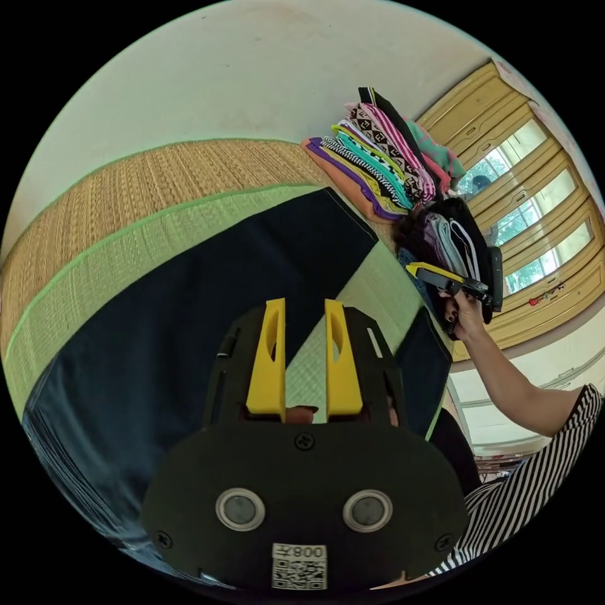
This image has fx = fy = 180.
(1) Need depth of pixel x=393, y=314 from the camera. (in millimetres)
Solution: 392 millimetres
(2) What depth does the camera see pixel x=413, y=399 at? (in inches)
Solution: 12.3 inches
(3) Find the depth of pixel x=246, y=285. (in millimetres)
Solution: 242 millimetres
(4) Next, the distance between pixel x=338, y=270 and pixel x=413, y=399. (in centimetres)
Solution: 32.2 centimetres
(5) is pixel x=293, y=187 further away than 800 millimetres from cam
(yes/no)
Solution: no
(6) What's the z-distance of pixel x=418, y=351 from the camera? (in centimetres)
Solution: 37.6 centimetres
